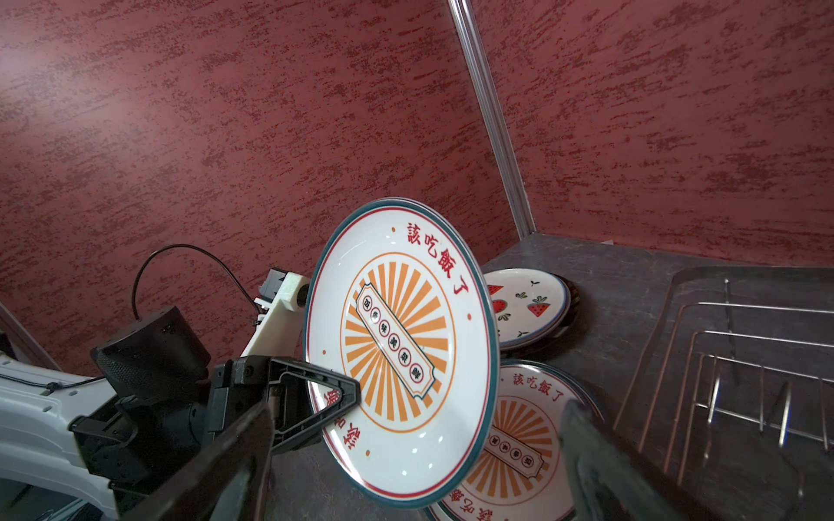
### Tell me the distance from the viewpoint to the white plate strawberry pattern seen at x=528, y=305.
18.9 inches

